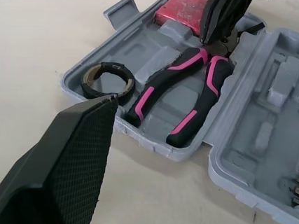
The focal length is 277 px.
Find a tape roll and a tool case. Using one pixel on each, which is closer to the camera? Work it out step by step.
Tape roll: at (130, 81), depth ≈ 22.8 cm
Tool case: at (246, 150), depth ≈ 20.3 cm
Compare the depths: 20.3 < 22.8
Closer: tool case
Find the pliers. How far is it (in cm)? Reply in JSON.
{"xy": [164, 78], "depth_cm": 23.2}
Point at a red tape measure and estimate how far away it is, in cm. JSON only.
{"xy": [183, 7], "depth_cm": 30.4}
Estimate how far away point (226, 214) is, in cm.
17.9
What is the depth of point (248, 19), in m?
0.32
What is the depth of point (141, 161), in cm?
19.8
